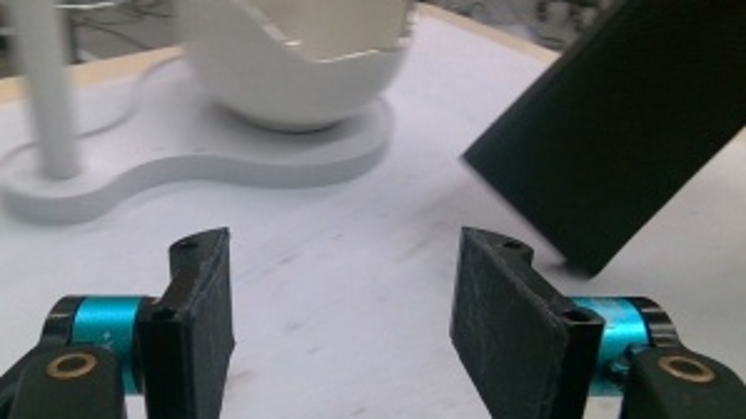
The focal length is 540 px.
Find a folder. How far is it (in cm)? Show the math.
Pixel: (669, 105)
Edge pixels: (598, 18), (725, 145)
Apparent size = sqrt((725 - 598)**2 + (145 - 18)**2) = 180 px
True size ~ 8.0 cm
Depth = focal length * true size / apparent size = 540 * 8.0 / 180 = 24.0 cm
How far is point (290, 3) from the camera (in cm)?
35.6
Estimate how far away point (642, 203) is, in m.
0.256
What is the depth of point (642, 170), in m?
0.252
